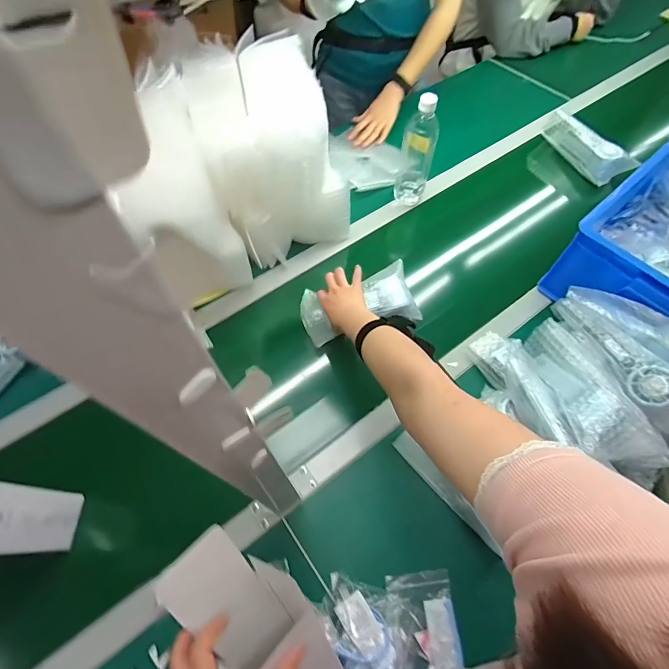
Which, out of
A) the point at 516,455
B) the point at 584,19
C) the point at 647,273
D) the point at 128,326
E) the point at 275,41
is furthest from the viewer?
the point at 584,19

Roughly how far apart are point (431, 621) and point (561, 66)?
143.5 cm

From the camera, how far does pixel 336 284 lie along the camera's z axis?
2.084ft

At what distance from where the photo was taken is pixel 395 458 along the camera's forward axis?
565mm

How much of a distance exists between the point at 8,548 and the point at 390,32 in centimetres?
115.0

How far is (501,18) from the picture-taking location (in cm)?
110.4

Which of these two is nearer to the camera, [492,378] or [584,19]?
[492,378]

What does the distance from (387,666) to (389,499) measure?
185 mm

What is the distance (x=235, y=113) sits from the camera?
1.995 ft

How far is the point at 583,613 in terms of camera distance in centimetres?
15.5

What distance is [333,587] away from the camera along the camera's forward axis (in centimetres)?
50.3

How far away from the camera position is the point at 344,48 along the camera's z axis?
947 millimetres

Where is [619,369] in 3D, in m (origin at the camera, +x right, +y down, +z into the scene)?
(0.404, 0.050, 0.538)

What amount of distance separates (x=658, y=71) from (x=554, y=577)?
6.841ft

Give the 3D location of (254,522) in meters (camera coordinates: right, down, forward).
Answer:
(-0.114, 0.266, 0.539)

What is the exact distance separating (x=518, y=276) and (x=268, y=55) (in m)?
1.205

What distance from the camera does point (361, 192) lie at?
0.859 meters

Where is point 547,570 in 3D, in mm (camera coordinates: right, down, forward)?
(99, 109, 176)

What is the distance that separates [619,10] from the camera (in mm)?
1377

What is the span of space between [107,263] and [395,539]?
0.560 metres

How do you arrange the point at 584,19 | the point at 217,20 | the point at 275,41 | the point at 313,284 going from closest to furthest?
1. the point at 275,41
2. the point at 313,284
3. the point at 584,19
4. the point at 217,20

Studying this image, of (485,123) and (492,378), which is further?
(485,123)

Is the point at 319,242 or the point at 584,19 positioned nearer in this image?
the point at 319,242
